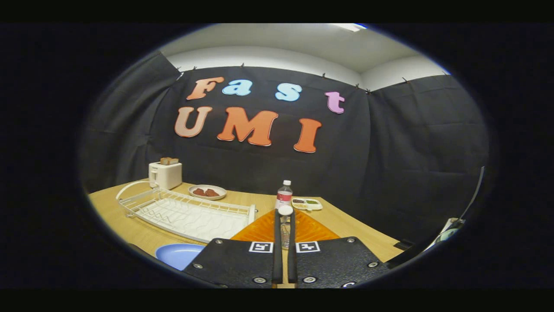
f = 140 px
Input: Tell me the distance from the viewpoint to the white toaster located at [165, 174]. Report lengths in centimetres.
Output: 53.0
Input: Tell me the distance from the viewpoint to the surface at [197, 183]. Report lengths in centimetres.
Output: 81.1
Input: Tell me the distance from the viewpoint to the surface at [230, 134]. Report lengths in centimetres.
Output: 84.4
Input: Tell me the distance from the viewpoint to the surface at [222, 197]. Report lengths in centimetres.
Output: 67.1
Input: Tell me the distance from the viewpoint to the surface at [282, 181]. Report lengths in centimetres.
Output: 88.3
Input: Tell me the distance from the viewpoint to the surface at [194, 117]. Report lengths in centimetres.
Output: 81.0
